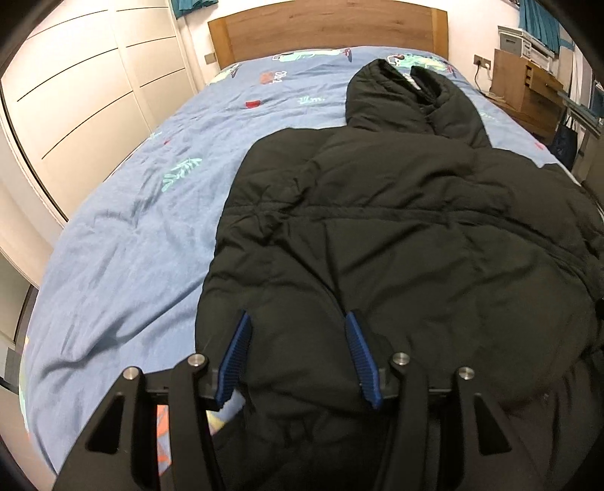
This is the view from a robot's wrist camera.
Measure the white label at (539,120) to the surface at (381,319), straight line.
Not in view
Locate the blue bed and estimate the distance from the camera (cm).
(113,234), 25.3 centimetres
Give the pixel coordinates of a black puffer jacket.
(377,234)
